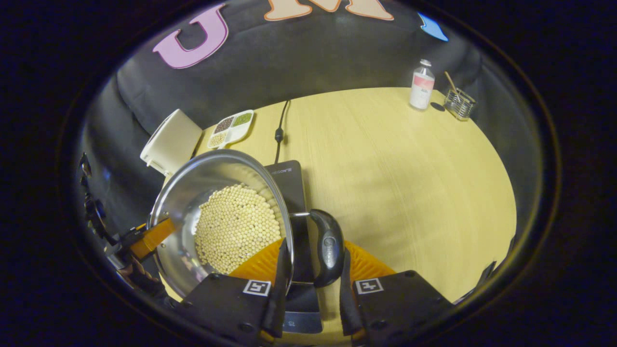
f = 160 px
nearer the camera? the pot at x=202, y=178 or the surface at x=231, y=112 Going with the pot at x=202, y=178.
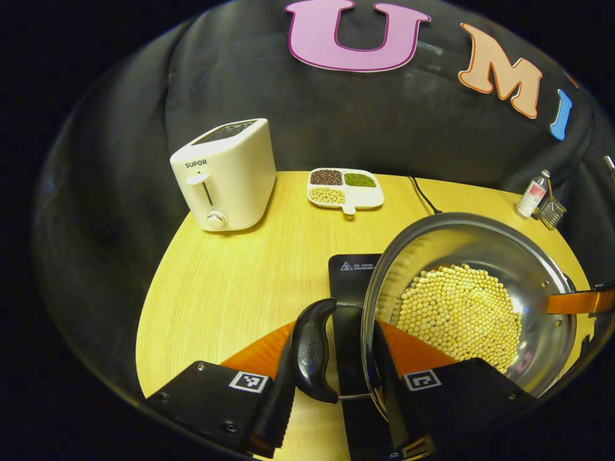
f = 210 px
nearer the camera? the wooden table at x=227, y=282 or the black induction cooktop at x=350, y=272 Going with the black induction cooktop.
